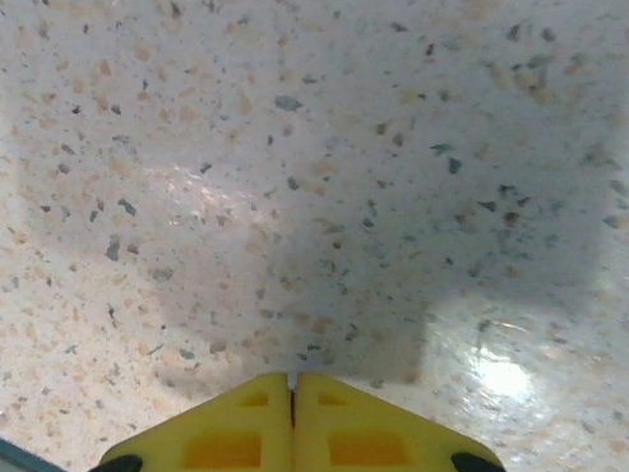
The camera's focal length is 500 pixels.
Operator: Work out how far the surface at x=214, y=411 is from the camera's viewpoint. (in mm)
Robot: 76 millimeters
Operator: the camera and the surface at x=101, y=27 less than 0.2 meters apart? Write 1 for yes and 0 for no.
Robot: 1
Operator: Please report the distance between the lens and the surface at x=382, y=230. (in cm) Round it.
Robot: 9 centimeters
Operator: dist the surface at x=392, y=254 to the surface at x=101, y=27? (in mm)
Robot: 65 millimeters
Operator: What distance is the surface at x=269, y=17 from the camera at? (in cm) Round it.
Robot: 8 centimeters
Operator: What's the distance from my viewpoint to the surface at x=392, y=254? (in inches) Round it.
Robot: 4 inches
